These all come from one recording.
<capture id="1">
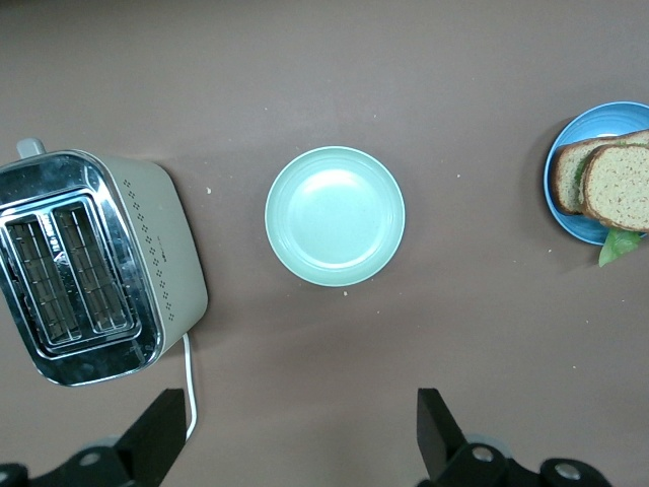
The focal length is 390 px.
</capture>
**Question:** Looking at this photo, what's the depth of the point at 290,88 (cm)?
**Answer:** Approximately 55.7 centimeters.

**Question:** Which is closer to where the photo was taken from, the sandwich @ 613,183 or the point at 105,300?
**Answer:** The point at 105,300.

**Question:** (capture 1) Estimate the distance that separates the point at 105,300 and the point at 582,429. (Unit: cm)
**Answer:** Approximately 72.4 centimeters.

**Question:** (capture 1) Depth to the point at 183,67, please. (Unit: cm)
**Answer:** Approximately 55.4 centimeters.

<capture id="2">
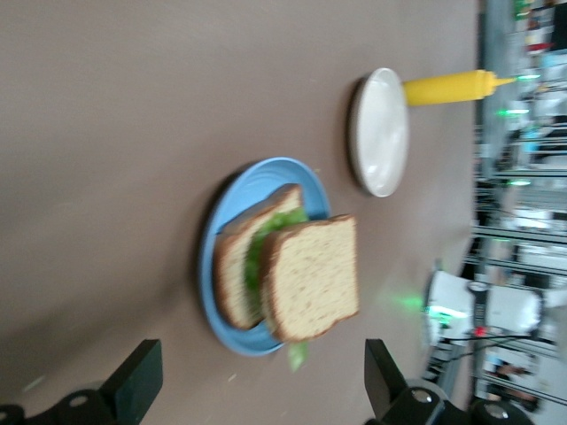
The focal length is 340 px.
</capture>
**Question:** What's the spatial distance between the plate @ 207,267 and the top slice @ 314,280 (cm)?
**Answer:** Approximately 10.5 centimeters.

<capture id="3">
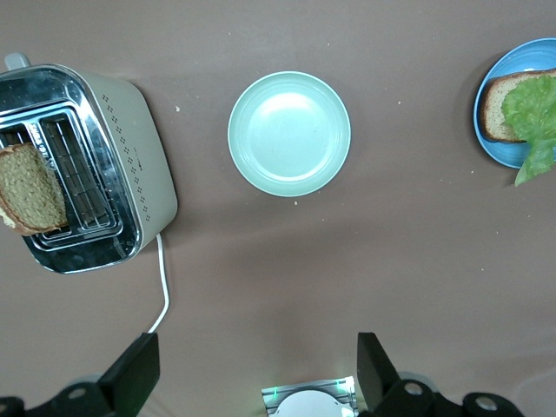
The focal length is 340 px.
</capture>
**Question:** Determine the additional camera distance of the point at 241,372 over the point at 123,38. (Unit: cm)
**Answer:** Approximately 17.5 centimeters.

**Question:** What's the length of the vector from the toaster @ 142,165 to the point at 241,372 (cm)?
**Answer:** Approximately 47.6 centimeters.

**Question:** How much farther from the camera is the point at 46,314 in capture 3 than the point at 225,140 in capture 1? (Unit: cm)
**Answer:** 9.3 centimeters.

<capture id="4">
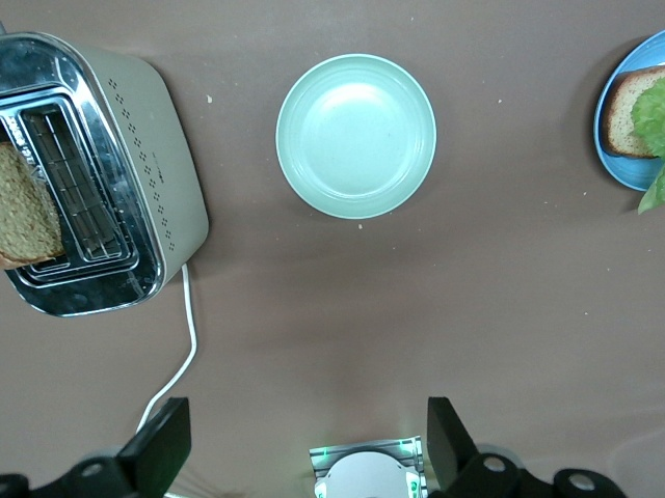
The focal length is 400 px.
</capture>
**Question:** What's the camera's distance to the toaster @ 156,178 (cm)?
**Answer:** Approximately 40.2 centimeters.

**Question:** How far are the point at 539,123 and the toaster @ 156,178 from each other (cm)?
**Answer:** Approximately 47.0 centimeters.

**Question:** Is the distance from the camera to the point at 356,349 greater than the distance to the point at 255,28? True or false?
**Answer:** True.

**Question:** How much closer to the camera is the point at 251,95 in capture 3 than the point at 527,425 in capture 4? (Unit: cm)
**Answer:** 15.9 centimeters.

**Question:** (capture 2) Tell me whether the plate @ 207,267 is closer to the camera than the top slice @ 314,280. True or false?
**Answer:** True.

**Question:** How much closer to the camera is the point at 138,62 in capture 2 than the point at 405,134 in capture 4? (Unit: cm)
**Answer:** 26.9 centimeters.

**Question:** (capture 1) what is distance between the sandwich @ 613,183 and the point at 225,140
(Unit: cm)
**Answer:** Approximately 52.9 centimeters.

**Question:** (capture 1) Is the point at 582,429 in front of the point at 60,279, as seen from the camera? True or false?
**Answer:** False.

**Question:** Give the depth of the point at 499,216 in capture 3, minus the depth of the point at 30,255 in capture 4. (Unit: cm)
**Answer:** 25.0 centimeters.

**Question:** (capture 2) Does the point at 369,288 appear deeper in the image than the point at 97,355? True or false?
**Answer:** True.

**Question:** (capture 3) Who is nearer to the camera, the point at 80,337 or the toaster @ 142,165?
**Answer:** The toaster @ 142,165.

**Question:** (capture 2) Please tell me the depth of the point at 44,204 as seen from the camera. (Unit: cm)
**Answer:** Approximately 20.4 centimeters.

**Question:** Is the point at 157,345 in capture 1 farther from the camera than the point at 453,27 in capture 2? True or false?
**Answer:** False.

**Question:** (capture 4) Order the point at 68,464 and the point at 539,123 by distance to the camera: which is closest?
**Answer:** The point at 539,123.

